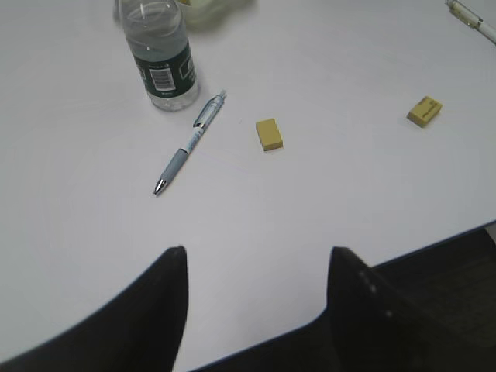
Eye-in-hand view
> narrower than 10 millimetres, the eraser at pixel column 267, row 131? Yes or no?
no
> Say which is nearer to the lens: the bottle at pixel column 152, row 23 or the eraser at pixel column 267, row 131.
The bottle.
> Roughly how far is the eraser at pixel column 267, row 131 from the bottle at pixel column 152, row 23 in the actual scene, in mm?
Just about 153 millimetres.
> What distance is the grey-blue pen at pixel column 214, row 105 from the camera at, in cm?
That's 43.6 centimetres.
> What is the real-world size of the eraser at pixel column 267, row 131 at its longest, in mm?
Looks like 34 millimetres.
